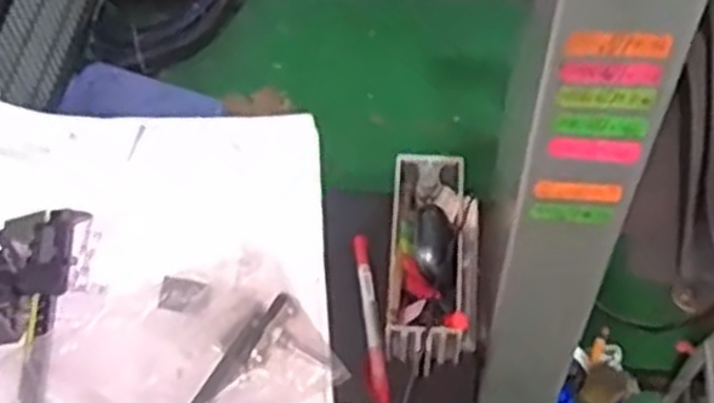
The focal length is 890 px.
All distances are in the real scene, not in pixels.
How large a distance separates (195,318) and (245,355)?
0.05m

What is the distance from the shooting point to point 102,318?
633 mm

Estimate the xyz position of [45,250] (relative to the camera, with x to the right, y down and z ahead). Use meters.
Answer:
(-0.230, 0.036, 0.658)

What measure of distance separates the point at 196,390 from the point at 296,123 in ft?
0.82

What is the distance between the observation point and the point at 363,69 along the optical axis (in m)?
2.35

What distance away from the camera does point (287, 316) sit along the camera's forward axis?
0.64 meters

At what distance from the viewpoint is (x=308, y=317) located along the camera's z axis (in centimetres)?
65.1

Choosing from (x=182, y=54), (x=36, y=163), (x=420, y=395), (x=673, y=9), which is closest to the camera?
(x=673, y=9)

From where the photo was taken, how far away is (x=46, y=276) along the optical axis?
2.135 ft

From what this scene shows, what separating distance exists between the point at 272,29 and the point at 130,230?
66.28 inches

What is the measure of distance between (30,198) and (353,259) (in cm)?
26.1

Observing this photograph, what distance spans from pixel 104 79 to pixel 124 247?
0.99 meters

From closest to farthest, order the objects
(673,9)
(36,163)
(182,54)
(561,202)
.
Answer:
(673,9), (561,202), (36,163), (182,54)

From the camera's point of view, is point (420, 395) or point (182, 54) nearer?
point (420, 395)

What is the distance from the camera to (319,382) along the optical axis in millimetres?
617

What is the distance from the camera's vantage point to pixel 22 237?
26.27 inches

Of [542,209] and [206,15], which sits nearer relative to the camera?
[542,209]

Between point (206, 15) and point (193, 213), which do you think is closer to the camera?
point (193, 213)

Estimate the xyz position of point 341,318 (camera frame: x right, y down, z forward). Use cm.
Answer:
(-1.2, 8.6, 64.9)

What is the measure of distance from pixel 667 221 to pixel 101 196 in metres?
0.42

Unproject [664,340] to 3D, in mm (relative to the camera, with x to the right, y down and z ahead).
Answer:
(599, 270, 1725)

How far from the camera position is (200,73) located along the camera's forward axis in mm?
2305

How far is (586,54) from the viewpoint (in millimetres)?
398
